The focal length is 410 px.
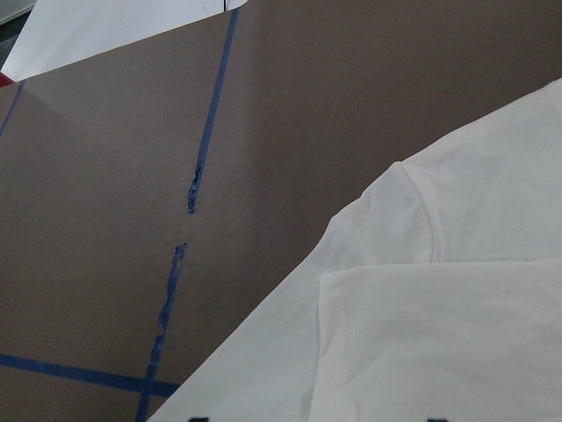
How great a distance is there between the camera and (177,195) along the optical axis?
0.38m

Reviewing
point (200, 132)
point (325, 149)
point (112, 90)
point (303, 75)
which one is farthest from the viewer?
point (112, 90)

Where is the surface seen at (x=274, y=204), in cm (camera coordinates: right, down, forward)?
(-0.6, -0.4, 32.9)

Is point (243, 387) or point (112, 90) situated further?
point (112, 90)

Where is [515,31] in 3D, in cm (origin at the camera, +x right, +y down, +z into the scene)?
(17.2, -13.2, 29.8)

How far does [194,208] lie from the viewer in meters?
0.36

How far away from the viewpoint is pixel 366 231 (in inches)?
11.11

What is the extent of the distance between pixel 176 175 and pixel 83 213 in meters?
0.12

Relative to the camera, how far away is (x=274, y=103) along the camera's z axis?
1.236ft

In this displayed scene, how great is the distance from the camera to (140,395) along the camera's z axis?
1.016ft

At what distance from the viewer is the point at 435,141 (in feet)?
0.94

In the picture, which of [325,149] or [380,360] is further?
[325,149]

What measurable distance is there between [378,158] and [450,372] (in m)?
0.15

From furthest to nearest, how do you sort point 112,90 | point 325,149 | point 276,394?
1. point 112,90
2. point 325,149
3. point 276,394

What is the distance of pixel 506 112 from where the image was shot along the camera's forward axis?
27.4 cm

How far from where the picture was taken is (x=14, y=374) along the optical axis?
0.38 m

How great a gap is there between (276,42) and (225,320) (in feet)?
0.91

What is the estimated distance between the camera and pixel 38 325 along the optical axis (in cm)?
39.2

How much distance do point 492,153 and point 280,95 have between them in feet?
0.63

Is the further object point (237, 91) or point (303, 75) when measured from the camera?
point (237, 91)

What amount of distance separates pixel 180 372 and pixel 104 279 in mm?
131

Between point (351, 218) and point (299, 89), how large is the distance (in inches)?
5.68

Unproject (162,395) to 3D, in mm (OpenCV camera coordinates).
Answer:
(-89, 138, 301)
